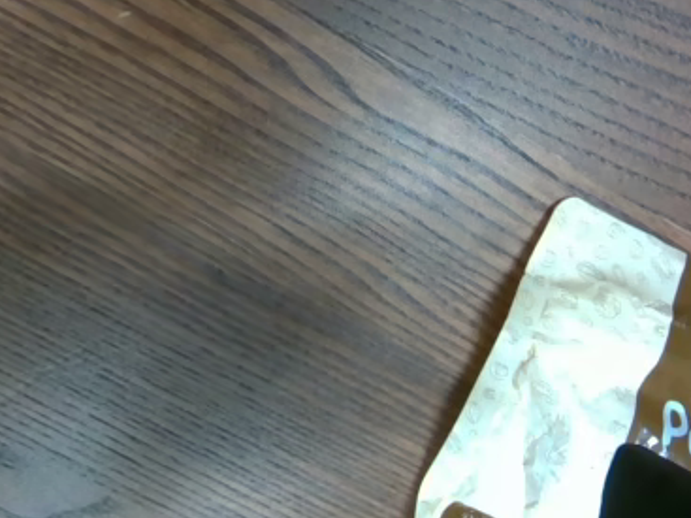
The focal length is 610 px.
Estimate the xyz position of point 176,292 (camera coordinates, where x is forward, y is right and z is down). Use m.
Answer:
(0.185, -0.053, 0.011)

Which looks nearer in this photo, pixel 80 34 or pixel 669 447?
pixel 80 34

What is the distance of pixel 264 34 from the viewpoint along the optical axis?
174 millimetres

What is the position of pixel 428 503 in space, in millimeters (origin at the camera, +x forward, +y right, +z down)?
(204, 27, 80)

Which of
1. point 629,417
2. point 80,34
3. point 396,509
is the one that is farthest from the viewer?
point 396,509

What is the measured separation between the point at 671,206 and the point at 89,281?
18.1 centimetres

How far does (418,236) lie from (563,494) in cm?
9.2

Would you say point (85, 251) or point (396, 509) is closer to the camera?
point (85, 251)

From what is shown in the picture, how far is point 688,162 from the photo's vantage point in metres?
0.199

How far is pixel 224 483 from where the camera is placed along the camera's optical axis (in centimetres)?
19.9

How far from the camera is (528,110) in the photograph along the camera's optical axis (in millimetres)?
189

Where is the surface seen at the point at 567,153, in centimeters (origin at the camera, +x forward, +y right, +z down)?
(19.3, 6.6, -3.2)

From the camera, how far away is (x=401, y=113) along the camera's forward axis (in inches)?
7.26

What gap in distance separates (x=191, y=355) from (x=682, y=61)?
17.2cm

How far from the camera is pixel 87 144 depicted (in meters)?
0.173

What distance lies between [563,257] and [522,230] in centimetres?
1.4

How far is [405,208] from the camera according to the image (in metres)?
0.190

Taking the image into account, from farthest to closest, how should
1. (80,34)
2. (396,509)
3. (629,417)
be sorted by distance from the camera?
(396,509), (629,417), (80,34)

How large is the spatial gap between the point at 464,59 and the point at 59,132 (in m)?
0.121

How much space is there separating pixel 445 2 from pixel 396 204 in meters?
0.059

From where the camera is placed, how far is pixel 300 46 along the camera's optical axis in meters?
0.176

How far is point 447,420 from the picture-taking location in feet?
0.674

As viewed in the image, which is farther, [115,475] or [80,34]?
[115,475]
